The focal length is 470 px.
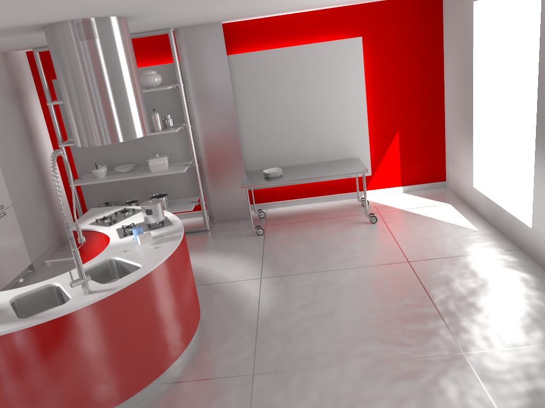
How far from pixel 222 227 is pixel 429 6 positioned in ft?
12.9

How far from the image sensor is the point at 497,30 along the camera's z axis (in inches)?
204

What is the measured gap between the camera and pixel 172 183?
257 inches

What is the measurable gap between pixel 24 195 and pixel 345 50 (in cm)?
439

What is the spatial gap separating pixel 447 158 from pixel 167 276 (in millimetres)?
4622

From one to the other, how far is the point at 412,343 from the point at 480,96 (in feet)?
10.7

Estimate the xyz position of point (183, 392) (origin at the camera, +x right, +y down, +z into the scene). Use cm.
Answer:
(-62, 133, 333)

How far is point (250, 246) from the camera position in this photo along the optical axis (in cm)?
566

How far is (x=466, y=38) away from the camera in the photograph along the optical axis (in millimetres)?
5402

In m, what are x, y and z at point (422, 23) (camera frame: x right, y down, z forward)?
(1.94, -2.34, 6.10)

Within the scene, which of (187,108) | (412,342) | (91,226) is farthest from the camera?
(187,108)

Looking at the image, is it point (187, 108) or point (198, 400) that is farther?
point (187, 108)

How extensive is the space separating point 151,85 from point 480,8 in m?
3.83

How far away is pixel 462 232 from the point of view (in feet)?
17.2

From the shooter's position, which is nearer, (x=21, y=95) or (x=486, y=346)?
(x=486, y=346)

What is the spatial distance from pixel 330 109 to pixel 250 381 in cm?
388

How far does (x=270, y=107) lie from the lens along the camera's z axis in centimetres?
617

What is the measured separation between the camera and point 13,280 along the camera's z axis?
5.50 m

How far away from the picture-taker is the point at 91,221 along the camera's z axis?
4.48m

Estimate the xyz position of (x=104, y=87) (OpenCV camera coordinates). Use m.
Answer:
(-1.31, -0.91, 3.68)

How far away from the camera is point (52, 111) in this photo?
19.3 feet

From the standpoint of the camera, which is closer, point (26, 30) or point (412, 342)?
point (412, 342)

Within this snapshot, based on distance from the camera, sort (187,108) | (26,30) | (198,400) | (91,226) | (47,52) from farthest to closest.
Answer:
1. (47,52)
2. (187,108)
3. (91,226)
4. (26,30)
5. (198,400)
